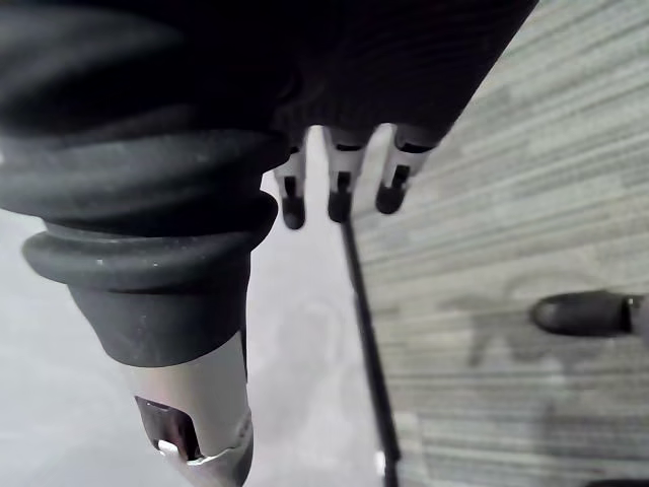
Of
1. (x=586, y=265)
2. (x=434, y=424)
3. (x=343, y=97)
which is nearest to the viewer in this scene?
(x=343, y=97)

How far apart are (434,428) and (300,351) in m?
0.314

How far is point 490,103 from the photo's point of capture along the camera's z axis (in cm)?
55.2

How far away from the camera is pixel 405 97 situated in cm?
7.8

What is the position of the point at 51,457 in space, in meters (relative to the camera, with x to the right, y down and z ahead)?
(-0.205, 0.157, 0.233)

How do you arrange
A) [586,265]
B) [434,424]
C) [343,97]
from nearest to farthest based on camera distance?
[343,97] → [586,265] → [434,424]

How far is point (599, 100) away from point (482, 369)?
0.466m

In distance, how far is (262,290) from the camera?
0.445 meters

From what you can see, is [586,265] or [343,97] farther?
[586,265]

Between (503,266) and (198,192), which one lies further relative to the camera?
(503,266)

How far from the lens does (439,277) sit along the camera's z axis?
584mm

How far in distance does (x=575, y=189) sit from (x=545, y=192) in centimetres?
3.9

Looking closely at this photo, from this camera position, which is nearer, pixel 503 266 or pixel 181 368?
pixel 181 368

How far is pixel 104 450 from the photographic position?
26.2cm

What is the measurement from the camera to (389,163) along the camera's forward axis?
14.9 cm

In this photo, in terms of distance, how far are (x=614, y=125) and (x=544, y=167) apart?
0.103 meters

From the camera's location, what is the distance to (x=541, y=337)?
486 millimetres

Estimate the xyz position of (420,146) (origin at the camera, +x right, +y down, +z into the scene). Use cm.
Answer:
(4.1, -4.3, 12.0)

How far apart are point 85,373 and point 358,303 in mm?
480

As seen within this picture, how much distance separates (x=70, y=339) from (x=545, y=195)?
65.1 centimetres

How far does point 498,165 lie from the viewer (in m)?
0.537

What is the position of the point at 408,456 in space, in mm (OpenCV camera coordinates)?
(181, 389, 593)

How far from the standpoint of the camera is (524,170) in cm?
51.4
